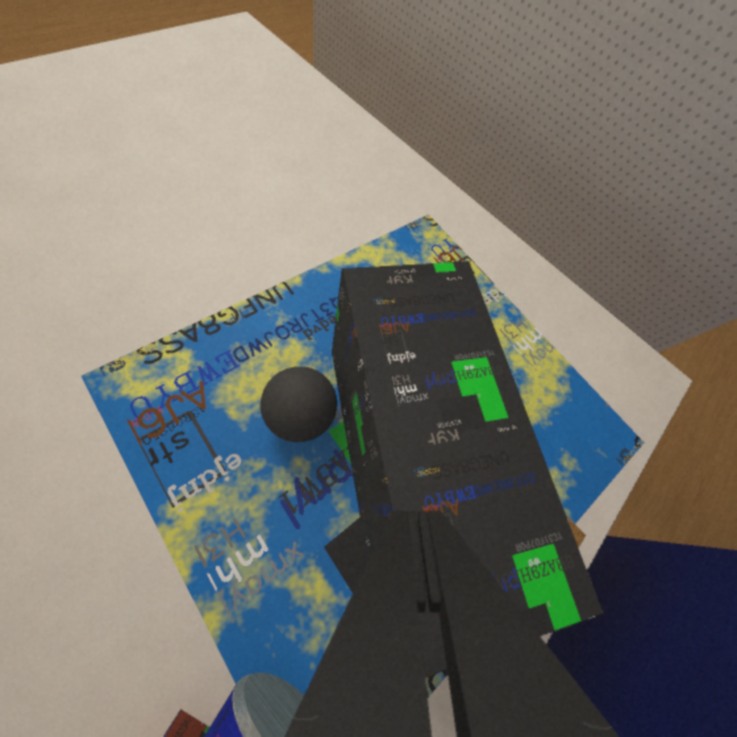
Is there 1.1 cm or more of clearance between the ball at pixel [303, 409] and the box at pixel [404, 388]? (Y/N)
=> N
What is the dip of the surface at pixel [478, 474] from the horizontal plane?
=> 0 deg
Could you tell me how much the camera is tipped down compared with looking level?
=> 66 deg
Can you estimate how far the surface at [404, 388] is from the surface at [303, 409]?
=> 9.6 cm
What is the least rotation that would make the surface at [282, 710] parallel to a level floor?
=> 90 deg
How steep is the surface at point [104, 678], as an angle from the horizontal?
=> 0 deg
